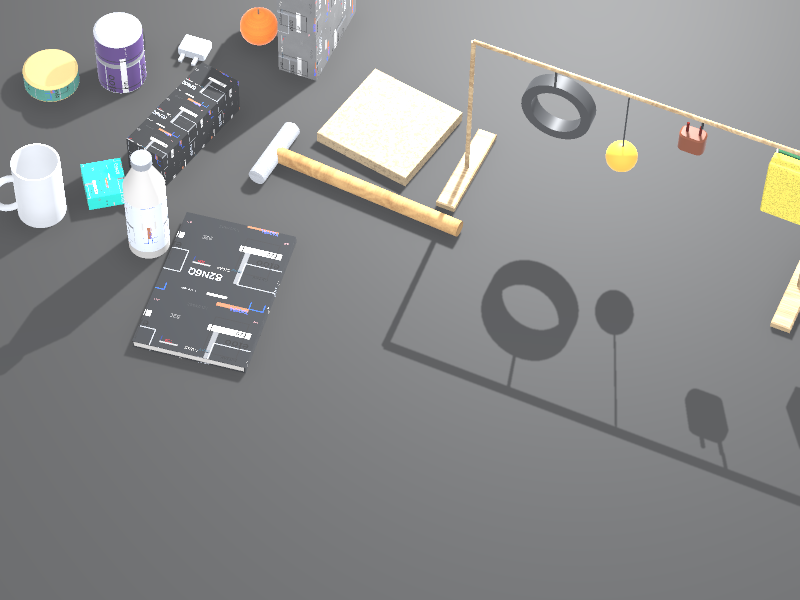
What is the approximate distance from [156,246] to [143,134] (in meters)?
0.186

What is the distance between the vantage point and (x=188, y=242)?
3.787 meters

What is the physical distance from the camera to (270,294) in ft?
12.243

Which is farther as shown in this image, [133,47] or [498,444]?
[133,47]

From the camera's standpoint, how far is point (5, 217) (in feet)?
12.561

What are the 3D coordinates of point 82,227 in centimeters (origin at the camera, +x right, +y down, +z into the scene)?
(-46.9, -10.7, 381.9)

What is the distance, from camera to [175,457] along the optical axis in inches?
140.74

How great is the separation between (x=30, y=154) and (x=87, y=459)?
49.7cm

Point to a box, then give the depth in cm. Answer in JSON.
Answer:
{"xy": [186, 120], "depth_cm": 386.2}

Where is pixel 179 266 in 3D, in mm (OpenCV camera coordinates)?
(-320, -49, 3760)

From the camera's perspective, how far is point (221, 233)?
379.9cm

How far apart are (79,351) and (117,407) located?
4.48 inches

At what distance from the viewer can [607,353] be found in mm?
3694

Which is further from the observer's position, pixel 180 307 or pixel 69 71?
pixel 69 71

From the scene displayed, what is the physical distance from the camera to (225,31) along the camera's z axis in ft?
13.329

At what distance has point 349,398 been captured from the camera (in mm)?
3639

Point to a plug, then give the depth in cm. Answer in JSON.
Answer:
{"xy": [194, 49], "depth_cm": 401.5}

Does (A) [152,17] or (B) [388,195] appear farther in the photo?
(A) [152,17]

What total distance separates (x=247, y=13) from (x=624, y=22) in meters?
0.596
